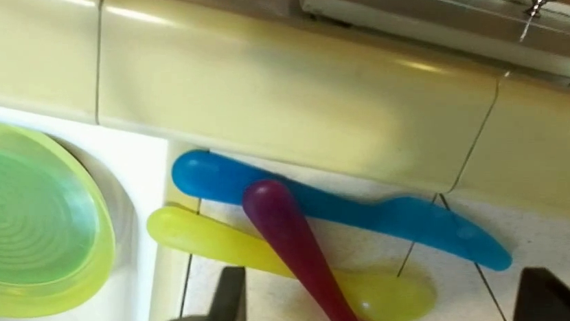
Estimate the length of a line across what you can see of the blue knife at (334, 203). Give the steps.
True span ≈ 16.5 cm
Endpoints: (173, 165), (503, 244)
Span in the image = √((503 − 173)² + (244 − 165)²) = 339 px
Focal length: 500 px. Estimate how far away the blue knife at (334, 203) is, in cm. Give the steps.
Distance = focal length × true span / span in the image = 500 × 16.5 / 339 = 24.3 cm
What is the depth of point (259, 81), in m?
0.197
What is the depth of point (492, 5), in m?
0.495
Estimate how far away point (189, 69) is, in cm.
19.3
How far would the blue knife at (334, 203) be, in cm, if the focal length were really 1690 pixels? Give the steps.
Distance = focal length × true span / span in the image = 1690 × 16.5 / 339 = 82.3 cm
